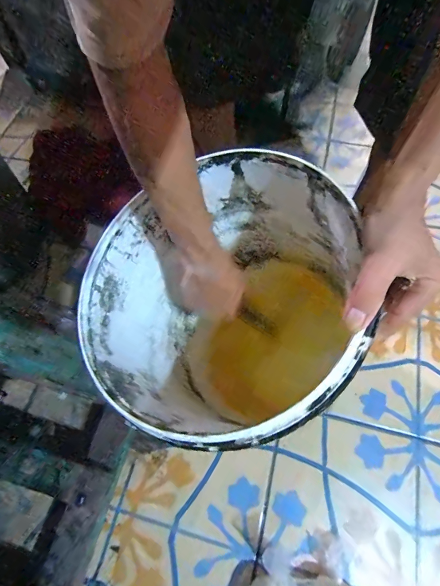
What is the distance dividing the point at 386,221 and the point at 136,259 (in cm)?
30.8

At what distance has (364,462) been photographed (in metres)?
0.602

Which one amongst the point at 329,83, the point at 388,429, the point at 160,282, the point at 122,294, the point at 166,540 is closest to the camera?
the point at 122,294

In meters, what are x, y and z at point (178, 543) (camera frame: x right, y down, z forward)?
(-0.070, 0.424, 0.559)

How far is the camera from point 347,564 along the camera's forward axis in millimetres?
524

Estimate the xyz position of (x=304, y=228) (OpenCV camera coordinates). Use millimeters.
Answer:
(115, -88, 452)

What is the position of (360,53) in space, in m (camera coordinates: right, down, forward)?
(0.429, -0.731, 1.005)

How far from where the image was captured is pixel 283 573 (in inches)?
20.46

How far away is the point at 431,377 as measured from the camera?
25.83 inches

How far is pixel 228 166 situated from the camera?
0.392 m

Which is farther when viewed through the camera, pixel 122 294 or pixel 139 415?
pixel 122 294

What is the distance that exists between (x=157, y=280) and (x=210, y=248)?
0.487 ft

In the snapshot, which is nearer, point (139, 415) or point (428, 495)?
point (139, 415)

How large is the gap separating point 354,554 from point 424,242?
1.758 feet

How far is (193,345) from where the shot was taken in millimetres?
603

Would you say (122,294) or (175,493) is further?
(175,493)

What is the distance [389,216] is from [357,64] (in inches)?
40.46

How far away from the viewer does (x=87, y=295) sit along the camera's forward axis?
37.9 centimetres

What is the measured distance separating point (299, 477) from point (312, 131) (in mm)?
928

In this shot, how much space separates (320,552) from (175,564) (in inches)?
9.43

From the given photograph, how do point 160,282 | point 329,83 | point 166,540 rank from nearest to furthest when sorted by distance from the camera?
point 160,282, point 166,540, point 329,83

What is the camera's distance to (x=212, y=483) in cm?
60.0

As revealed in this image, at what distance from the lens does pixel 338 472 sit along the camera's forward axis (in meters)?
0.596
